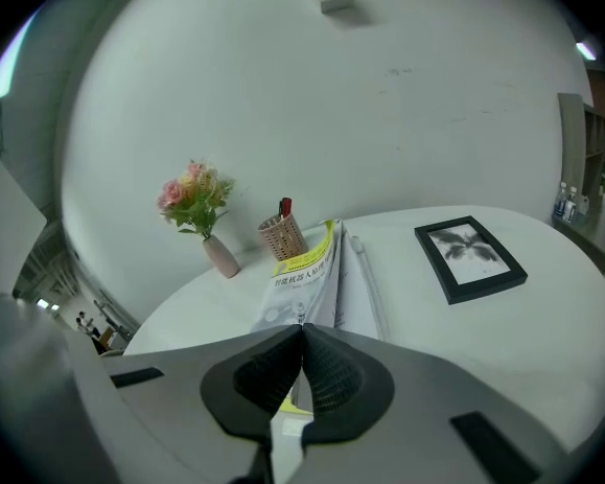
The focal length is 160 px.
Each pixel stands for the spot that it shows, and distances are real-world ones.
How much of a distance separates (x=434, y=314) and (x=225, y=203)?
48.6 cm

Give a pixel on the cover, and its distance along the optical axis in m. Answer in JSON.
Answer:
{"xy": [301, 276], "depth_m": 0.277}

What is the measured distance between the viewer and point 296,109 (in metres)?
0.33

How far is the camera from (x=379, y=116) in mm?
312

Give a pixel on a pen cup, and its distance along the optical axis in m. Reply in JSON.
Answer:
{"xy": [281, 236], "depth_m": 0.337}

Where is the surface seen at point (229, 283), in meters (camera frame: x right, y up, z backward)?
(-0.204, -0.116, -0.408)

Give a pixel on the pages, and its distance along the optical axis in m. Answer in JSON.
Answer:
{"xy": [357, 290], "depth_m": 0.199}

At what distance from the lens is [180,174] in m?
0.43

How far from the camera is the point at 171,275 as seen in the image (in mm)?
687

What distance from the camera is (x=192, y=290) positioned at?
49.3cm

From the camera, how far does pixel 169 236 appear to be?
56.5cm

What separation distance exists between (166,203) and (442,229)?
58.1 cm

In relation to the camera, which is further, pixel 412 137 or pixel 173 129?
pixel 173 129

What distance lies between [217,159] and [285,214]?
0.29 metres

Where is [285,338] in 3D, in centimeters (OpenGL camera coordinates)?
(-1.0, -5.9, -8.8)

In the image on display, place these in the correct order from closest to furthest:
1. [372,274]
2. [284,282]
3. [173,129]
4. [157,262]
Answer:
[372,274] → [284,282] → [173,129] → [157,262]

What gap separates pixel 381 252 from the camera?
10.35 inches

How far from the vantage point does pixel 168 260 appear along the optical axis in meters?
0.64

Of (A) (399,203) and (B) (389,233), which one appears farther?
(A) (399,203)

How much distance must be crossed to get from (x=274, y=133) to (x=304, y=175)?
13.7 cm
